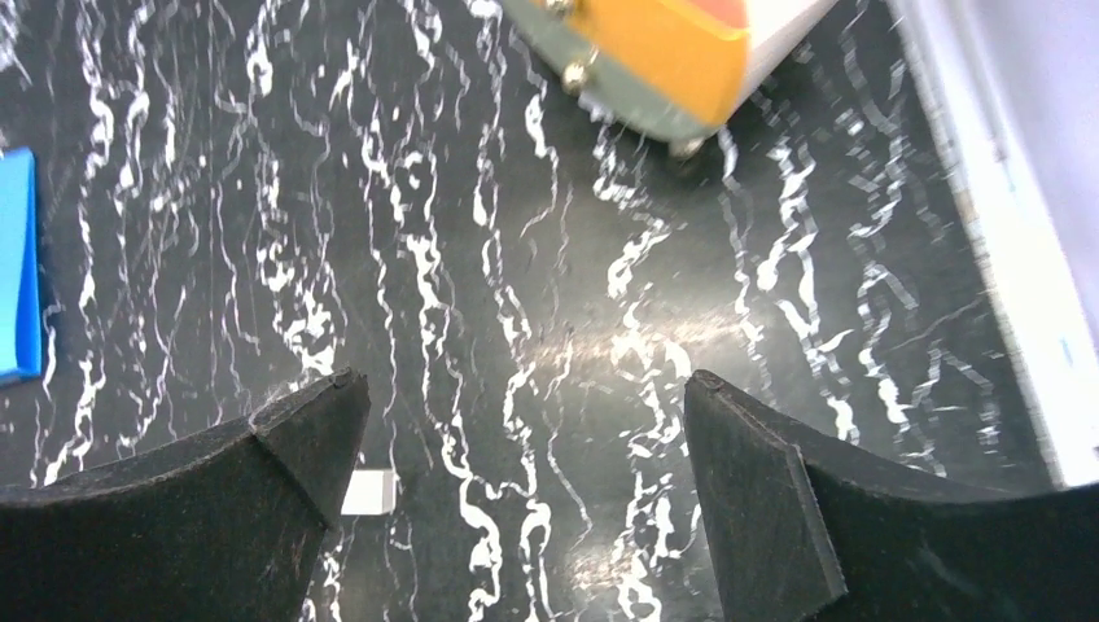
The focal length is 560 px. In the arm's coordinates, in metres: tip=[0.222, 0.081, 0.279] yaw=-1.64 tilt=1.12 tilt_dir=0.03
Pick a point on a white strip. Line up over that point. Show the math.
White strip: at (1028, 275)
Going straight down, the gripper lands at: (610, 424)
Error right in the picture ≈ 0.287 m
Error up in the picture ≈ 0.093 m
Picture right, in the arm's axes = (cos(yaw), sin(yaw)) = (cos(-1.64), sin(-1.64)) = (-0.069, -0.998)
Picture up, in the arm's axes = (-sin(yaw), cos(yaw)) = (0.998, -0.069)
Move = error right * picture right + error up * picture up = 0.287 * (-0.069, -0.998) + 0.093 * (0.998, -0.069) = (0.073, -0.293) m
New position = tip + move = (0.222, 0.081) + (0.073, -0.293) = (0.295, -0.212) m
Distance to move = sqrt(0.073^2 + (-0.293)^2) = 0.302 m
Lined up to begin with (within 0.02 m)? 0.302 >= 0.02, so no
